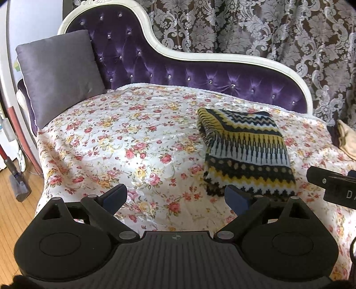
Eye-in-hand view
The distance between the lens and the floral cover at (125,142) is 0.385m.
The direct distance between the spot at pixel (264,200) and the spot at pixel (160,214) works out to 0.215m.
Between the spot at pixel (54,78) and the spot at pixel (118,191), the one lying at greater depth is the spot at pixel (54,78).
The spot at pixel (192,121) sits 0.463m from the camera.
